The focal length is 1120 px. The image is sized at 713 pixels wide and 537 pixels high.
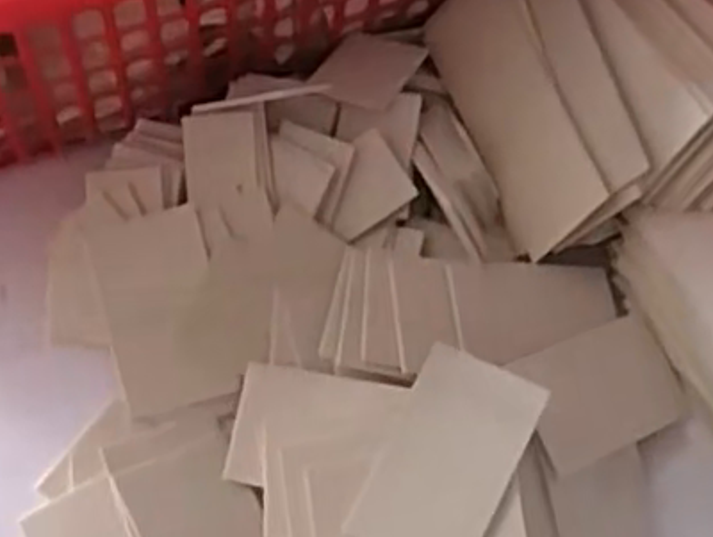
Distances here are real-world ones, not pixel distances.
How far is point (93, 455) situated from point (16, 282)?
10.5cm

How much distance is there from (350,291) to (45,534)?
6.67 inches

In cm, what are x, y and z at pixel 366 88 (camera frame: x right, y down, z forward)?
(0.5, -8.7, 54.2)

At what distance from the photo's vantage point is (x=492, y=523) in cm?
44.3

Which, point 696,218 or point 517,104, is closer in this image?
point 696,218

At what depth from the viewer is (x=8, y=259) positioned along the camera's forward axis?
55.6 centimetres

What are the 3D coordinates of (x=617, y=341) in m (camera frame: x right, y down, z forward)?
(0.121, 0.034, 0.517)

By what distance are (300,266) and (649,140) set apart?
6.50 inches

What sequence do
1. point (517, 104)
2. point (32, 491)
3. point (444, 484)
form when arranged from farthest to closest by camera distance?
point (517, 104) → point (32, 491) → point (444, 484)

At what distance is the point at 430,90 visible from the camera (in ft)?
1.832

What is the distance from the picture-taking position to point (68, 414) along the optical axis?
1.704ft

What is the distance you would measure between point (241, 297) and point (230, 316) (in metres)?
0.010

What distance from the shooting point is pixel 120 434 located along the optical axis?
0.507 metres

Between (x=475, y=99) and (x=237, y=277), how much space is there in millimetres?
156

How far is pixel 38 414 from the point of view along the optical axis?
52.2 centimetres

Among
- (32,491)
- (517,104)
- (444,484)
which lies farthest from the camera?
(517,104)

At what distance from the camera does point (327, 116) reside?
0.535 m

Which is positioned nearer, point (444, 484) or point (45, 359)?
point (444, 484)

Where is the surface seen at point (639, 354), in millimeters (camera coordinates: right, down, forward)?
(133, 40, 522)

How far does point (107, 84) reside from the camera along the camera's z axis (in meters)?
0.527

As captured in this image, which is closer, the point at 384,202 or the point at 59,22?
the point at 59,22

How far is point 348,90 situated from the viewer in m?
0.542

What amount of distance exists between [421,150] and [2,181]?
213mm
